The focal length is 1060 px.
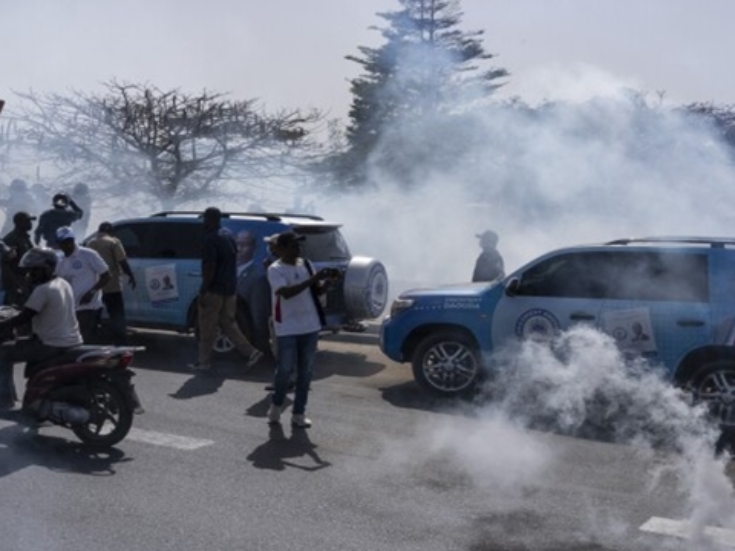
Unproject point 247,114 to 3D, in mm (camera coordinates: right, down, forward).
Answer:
(-2315, -3113, 20524)

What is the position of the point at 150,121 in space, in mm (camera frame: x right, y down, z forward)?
(-4052, -2879, 19967)

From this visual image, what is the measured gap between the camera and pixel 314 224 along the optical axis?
11398mm

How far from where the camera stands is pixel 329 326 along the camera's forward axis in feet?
36.5

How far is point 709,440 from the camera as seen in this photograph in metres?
7.78

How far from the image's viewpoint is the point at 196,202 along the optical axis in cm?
2053

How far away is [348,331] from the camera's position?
11.7 meters

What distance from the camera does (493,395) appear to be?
914cm

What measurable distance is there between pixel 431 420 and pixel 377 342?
401 centimetres

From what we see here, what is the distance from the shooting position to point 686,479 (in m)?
6.62

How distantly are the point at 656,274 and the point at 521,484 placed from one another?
274cm

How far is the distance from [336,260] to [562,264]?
130 inches

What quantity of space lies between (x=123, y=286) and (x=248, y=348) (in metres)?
2.06

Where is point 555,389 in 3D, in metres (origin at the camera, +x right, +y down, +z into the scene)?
(1.53, 0.93, 8.61)

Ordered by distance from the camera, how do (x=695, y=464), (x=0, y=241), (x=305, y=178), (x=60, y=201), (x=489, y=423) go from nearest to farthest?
(x=695, y=464) < (x=489, y=423) < (x=0, y=241) < (x=60, y=201) < (x=305, y=178)

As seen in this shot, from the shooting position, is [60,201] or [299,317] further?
[60,201]

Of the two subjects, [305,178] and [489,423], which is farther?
[305,178]

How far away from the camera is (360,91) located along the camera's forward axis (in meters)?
23.5

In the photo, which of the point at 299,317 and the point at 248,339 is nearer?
the point at 299,317

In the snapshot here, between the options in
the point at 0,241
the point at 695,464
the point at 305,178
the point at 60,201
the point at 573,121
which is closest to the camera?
the point at 695,464

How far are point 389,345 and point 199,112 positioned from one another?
11499 millimetres

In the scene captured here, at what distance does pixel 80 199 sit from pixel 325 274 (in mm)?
10597

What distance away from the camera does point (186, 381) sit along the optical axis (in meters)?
10.1
